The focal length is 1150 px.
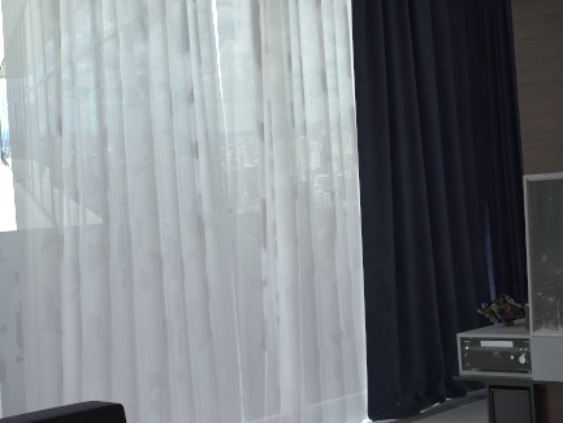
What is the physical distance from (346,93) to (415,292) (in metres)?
1.18

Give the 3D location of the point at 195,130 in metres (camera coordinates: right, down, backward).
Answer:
(-0.38, -0.36, -5.15)

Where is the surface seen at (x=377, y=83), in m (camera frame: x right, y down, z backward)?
(0.51, -0.68, -6.09)

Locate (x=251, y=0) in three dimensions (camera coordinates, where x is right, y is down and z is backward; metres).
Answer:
(-0.14, -1.00, -5.43)

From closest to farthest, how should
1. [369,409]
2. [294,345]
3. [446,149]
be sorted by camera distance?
[294,345], [369,409], [446,149]

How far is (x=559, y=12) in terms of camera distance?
4.80m

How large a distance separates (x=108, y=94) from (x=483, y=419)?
2484 millimetres

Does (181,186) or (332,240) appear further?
(332,240)

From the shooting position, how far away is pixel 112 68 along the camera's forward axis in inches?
193

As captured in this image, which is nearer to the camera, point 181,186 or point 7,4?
point 7,4

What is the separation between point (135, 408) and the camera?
192 inches

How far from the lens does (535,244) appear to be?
16.2 ft

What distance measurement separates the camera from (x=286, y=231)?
5.60 metres

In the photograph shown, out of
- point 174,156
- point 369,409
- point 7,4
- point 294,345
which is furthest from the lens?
point 369,409

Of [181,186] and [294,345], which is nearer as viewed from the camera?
[181,186]

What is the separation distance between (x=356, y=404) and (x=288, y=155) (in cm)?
134

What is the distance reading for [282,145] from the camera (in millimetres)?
5604

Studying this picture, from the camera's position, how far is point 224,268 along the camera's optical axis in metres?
5.29

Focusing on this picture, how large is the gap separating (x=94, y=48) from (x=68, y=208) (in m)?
0.67

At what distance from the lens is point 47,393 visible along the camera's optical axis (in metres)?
4.61

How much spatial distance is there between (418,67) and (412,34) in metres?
0.19

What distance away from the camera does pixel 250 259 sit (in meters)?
5.43

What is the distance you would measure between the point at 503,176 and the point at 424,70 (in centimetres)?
86
